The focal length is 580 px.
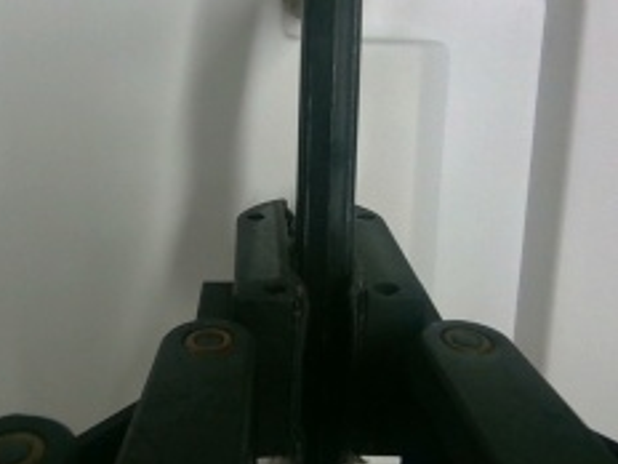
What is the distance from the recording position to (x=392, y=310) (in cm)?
8.0

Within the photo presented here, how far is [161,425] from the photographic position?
58mm

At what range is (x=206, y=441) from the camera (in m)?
0.057

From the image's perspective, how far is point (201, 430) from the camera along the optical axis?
58 millimetres

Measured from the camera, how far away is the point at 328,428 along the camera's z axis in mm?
86

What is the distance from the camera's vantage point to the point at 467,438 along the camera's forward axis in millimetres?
62

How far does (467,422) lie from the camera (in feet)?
0.204

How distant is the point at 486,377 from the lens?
0.226 ft

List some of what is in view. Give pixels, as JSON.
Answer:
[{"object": "lid", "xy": [83, 180]}, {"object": "handle", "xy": [328, 73]}]
